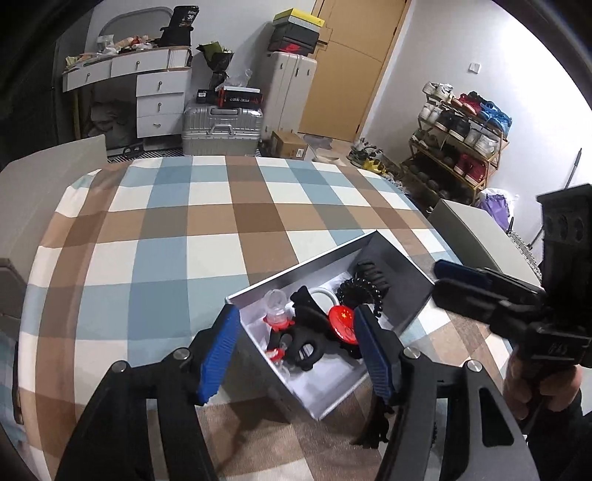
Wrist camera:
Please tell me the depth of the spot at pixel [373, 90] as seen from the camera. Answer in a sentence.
The camera sees the spot at pixel [373, 90] at a depth of 71.6 inches.
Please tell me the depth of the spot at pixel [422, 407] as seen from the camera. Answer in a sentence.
The camera sees the spot at pixel [422, 407] at a depth of 1.9 inches.
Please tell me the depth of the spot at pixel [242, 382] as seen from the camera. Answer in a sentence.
The camera sees the spot at pixel [242, 382] at a depth of 6.3 inches.
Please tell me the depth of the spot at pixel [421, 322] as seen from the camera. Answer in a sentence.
The camera sees the spot at pixel [421, 322] at a depth of 9.8 inches.
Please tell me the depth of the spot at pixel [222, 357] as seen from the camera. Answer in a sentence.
The camera sees the spot at pixel [222, 357] at a depth of 3.3 inches.
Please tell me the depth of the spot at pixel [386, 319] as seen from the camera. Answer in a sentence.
The camera sees the spot at pixel [386, 319] at a depth of 9.4 inches.
